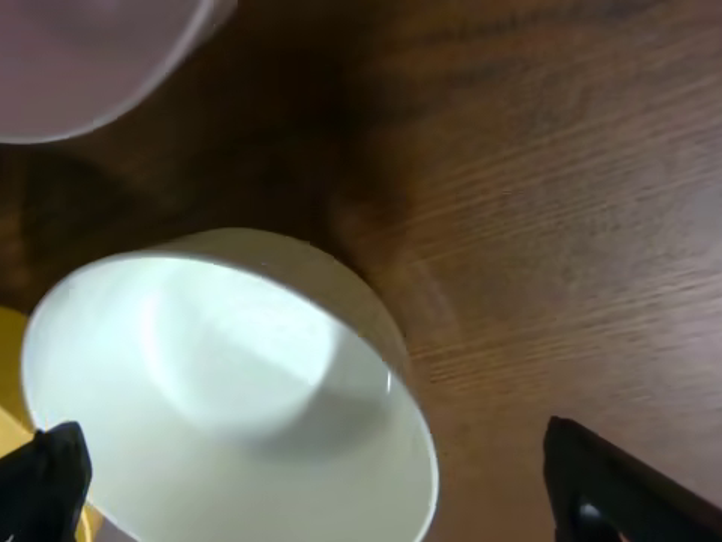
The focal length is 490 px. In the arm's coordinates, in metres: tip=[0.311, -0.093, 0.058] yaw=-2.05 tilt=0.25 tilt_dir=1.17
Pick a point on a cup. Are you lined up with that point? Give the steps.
Cup: at (214, 348)
Where the gripper would land: (360, 287)
Error right in the image ≈ -0.051 m
Error up in the image ≈ -0.030 m
Image right, in the arm's axes = (cos(yaw), sin(yaw)) = (cos(-2.05), sin(-2.05)) = (-0.461, -0.887)
Image up, in the arm's axes = (-sin(yaw), cos(yaw)) = (0.887, -0.461)
Move = error right * image right + error up * image up = -0.051 * (-0.461, -0.887) + (-0.030) * (0.887, -0.461) = (-0.003, 0.059) m
New position = tip + move = (0.311, -0.093) + (-0.003, 0.059) = (0.308, -0.034) m
Length of the move = sqrt((-0.003)^2 + 0.059^2) = 0.059 m
Lined up (within 0.02 m)? 0.059 >= 0.02, so no
